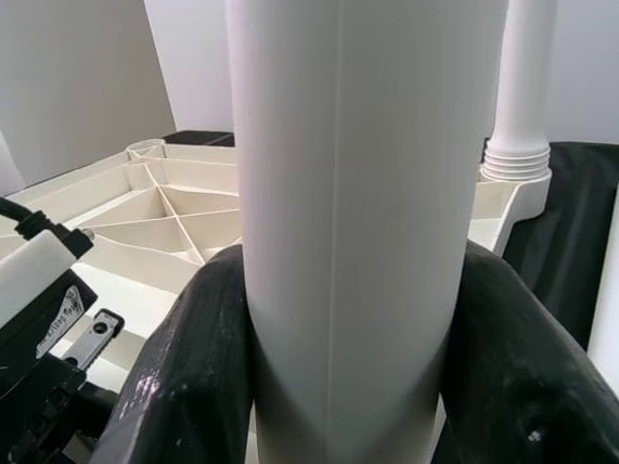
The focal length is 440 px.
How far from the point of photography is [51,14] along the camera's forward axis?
822 mm

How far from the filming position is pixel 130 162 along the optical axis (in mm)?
472

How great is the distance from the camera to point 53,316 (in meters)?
0.125

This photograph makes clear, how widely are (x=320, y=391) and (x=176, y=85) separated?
0.819m

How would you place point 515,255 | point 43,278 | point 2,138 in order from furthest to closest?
point 2,138 > point 515,255 > point 43,278

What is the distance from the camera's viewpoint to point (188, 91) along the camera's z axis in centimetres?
78.8

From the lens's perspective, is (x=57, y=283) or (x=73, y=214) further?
(x=73, y=214)

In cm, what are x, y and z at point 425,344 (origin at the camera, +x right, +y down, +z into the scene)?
(1.7, 1.6, 6.3)

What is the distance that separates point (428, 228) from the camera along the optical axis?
57 mm

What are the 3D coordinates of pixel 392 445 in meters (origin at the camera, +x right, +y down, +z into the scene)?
(0.013, 0.033, 0.070)

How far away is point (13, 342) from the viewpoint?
0.114 metres

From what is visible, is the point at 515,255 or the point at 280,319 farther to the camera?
the point at 515,255

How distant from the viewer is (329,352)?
6.1 cm

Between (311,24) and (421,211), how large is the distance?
27mm

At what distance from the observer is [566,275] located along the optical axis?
0.301 meters

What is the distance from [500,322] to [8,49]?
1017 mm

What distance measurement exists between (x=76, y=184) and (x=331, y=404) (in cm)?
45.1

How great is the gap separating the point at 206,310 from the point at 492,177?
32.2 centimetres

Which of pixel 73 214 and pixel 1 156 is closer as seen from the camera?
pixel 73 214

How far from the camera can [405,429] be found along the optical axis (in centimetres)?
7.0

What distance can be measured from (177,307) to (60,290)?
0.081 metres

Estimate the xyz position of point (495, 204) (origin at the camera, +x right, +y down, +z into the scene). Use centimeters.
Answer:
(14.4, -2.2, 33.8)

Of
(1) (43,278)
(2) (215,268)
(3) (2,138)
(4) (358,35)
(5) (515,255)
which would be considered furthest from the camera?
(3) (2,138)
